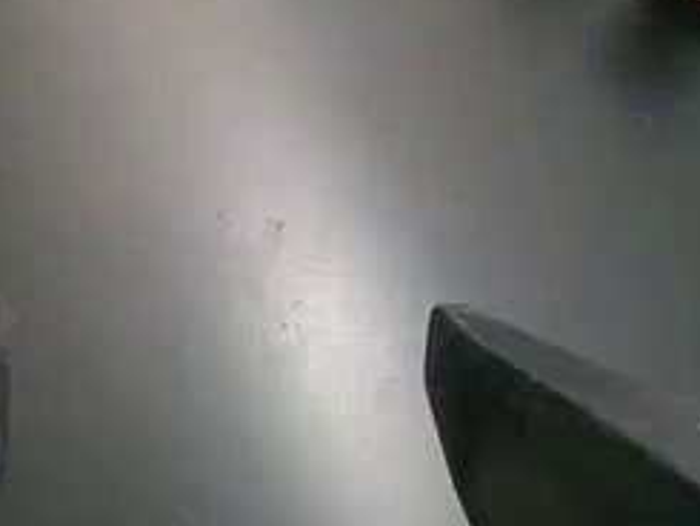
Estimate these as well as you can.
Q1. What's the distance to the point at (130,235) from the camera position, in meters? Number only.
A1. 0.326

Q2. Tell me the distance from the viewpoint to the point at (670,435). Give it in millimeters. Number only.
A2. 79

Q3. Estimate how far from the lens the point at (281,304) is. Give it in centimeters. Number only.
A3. 32.8

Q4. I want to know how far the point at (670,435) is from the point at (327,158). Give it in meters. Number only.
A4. 0.273

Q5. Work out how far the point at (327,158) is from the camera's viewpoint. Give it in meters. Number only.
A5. 0.345

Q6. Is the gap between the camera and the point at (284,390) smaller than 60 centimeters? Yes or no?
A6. Yes.

